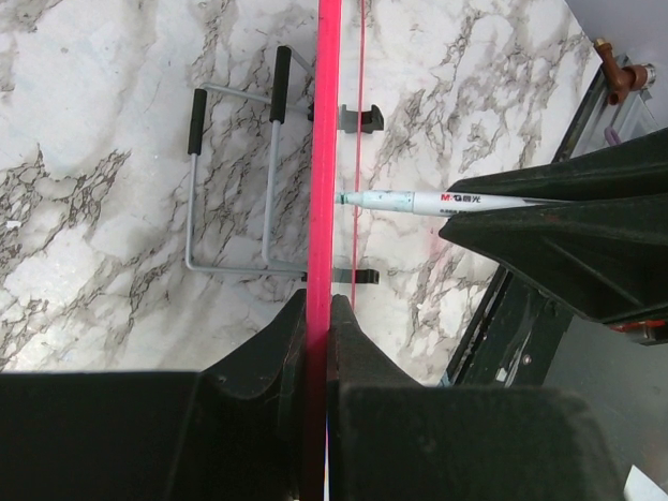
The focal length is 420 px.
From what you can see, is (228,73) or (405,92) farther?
(405,92)

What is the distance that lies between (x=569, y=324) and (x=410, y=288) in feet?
0.910

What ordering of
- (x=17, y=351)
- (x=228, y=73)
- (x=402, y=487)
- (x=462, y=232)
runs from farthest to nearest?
(x=228, y=73) → (x=17, y=351) → (x=462, y=232) → (x=402, y=487)

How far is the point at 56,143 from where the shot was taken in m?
0.297

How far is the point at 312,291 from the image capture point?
0.364 ft

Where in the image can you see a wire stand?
(231, 183)

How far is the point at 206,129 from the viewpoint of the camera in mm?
347

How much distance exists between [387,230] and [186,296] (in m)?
0.206

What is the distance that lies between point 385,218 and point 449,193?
0.863 ft

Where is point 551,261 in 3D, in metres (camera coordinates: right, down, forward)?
(0.088, 0.004, 0.169)

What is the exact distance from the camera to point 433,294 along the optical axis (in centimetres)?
45.8

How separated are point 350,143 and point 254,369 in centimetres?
35.7

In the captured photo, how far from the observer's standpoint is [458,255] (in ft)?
1.561

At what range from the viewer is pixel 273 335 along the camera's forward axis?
10.3 cm

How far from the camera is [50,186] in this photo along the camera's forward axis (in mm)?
295

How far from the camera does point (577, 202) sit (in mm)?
148

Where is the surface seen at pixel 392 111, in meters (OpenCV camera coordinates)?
(0.062, -0.145, 0.438)

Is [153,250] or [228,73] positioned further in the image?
[228,73]
